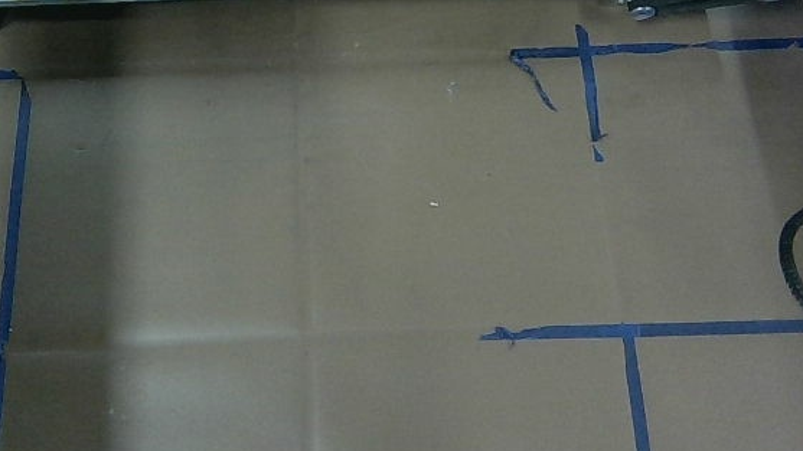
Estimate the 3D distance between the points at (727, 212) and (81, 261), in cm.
52.4
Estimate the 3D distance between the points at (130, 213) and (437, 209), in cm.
25.3
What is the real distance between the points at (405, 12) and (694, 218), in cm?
29.4
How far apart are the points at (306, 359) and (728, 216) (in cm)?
35.7
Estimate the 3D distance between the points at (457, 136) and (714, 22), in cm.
24.8
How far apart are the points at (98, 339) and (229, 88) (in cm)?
23.5
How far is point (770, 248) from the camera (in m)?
0.795
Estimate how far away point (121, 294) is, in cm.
80.7
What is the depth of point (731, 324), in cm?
77.3
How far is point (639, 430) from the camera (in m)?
0.746
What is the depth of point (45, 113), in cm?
87.4
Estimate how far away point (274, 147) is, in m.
0.855
